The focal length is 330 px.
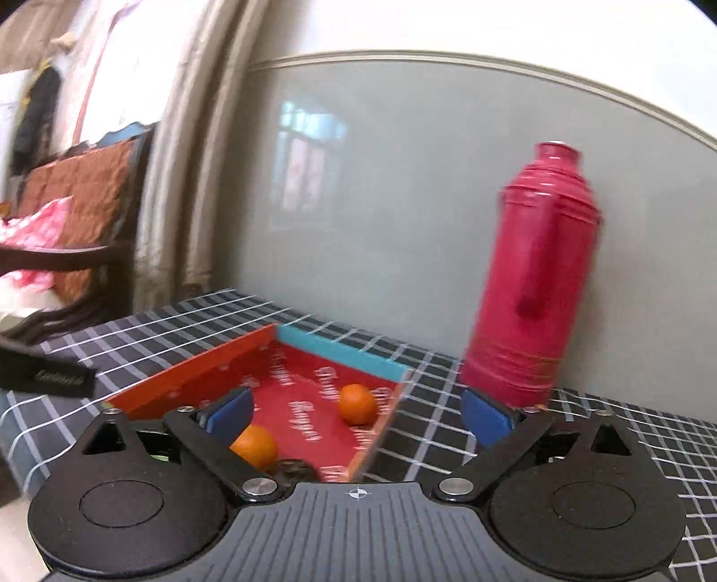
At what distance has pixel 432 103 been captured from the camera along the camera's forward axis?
19.36 inches

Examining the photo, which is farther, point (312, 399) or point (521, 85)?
point (521, 85)

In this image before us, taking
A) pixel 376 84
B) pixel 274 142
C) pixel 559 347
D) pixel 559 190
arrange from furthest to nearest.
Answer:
1. pixel 274 142
2. pixel 376 84
3. pixel 559 347
4. pixel 559 190

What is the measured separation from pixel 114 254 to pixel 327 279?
0.494 metres

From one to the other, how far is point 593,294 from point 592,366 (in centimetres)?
12.3

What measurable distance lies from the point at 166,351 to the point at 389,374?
269 millimetres

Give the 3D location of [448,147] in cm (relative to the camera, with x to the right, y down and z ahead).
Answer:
(15.1, -26.9, 49.7)

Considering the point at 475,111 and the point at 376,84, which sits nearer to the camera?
the point at 475,111

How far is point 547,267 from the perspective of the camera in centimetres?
32.4

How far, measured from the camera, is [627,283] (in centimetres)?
41.7

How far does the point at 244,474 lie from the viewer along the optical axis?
0.061 m

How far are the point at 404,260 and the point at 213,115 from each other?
48.6 centimetres

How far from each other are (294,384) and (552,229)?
1.067 ft

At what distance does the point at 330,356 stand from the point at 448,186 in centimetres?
34.2

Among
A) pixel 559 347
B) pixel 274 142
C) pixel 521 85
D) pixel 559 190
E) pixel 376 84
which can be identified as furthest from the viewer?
pixel 274 142

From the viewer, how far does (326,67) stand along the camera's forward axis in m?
0.549

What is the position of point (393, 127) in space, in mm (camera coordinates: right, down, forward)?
(64, -319, 525)

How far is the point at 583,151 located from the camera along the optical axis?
411 millimetres

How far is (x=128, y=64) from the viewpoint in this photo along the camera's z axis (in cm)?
93.8

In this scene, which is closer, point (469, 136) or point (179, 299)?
point (469, 136)

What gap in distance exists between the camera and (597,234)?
33.2 cm

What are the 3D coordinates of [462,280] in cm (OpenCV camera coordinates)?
(17.0, -4.8, 52.5)

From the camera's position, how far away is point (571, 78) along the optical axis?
0.388 meters
